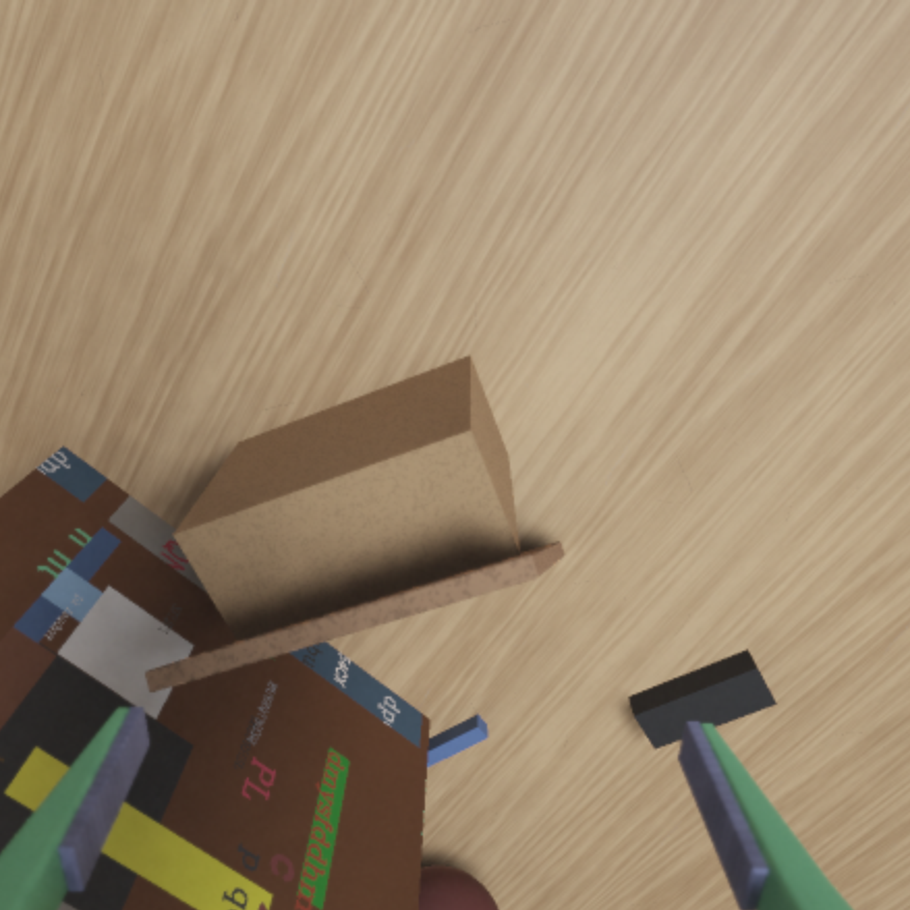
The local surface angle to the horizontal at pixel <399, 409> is 90 degrees.
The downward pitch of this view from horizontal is 67 degrees.
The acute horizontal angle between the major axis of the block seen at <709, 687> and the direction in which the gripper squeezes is 33 degrees.
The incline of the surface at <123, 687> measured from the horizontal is 90 degrees.
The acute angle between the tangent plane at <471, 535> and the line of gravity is 90 degrees.
